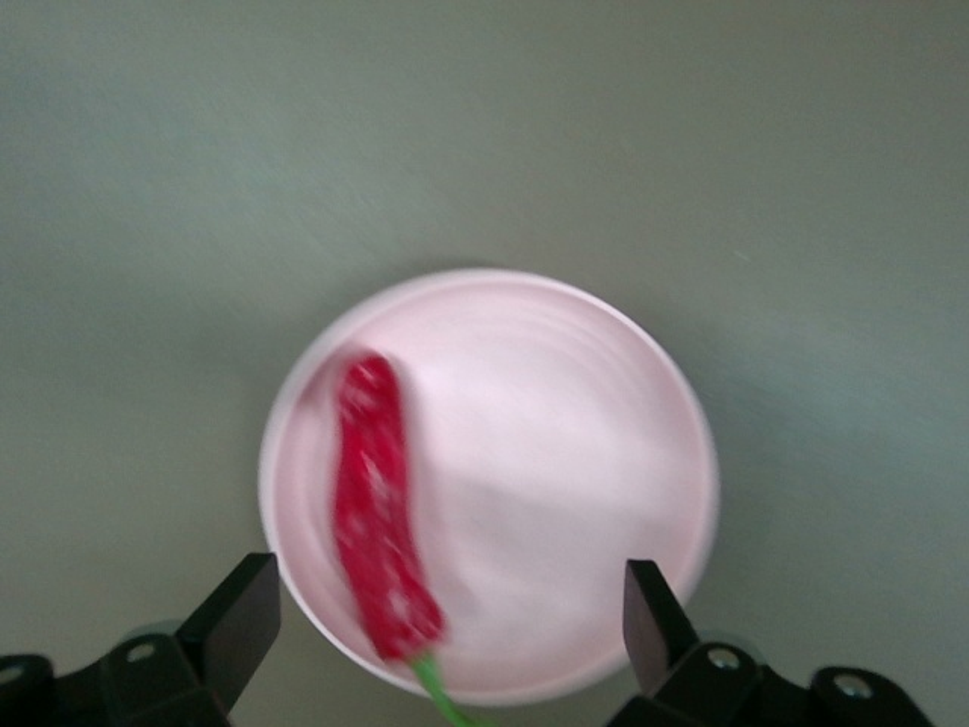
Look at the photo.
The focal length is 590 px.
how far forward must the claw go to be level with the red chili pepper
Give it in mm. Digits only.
91

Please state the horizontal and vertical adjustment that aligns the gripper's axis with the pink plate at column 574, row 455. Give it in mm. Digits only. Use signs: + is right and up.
(51, 11)

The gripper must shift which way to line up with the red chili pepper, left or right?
left

